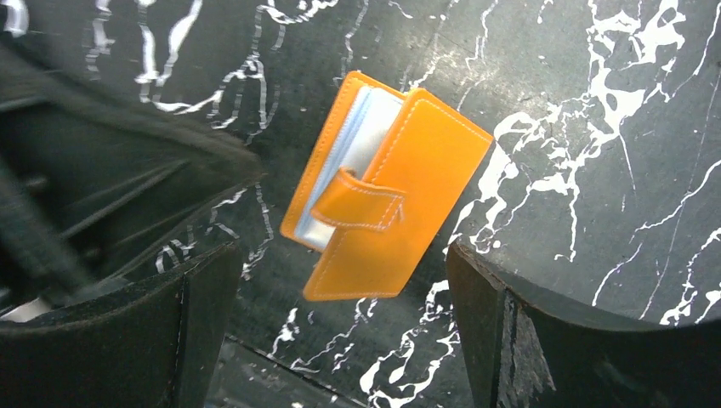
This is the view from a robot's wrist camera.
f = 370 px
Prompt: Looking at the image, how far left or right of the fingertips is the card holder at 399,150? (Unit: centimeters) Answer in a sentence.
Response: The left/right displacement of the card holder at 399,150 relative to the tool tip is 2.5 centimeters to the right.

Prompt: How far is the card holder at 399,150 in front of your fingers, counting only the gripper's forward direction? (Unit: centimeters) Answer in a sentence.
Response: The fingertips would draw even with the card holder at 399,150 after a forward move of 4.2 centimeters.

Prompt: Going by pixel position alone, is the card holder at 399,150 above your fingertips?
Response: Yes.

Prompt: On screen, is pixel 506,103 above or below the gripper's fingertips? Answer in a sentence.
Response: In the photo, pixel 506,103 is above the gripper's fingertips.

